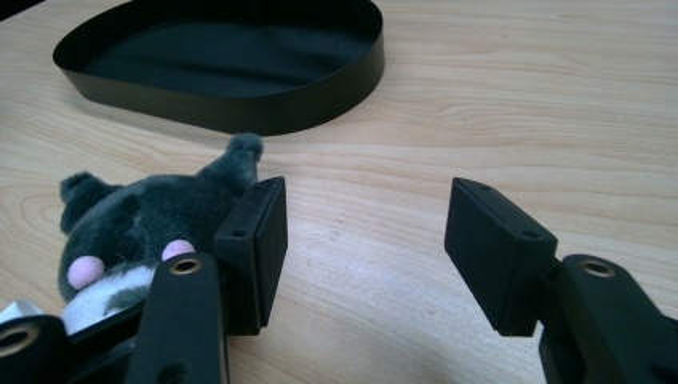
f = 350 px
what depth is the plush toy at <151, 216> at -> 12.6 centimetres
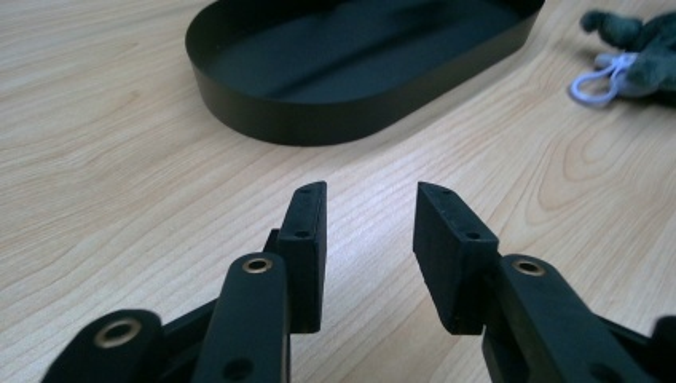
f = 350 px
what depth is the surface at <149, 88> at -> 22.3 centimetres
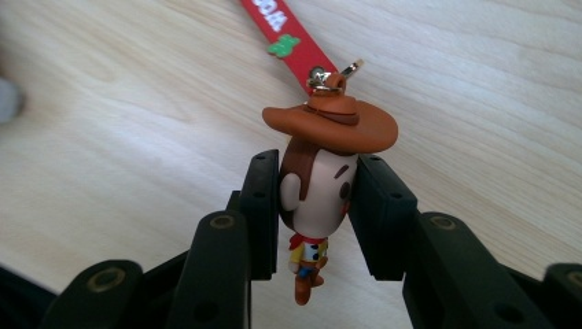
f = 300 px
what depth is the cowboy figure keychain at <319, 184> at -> 8.6 centimetres
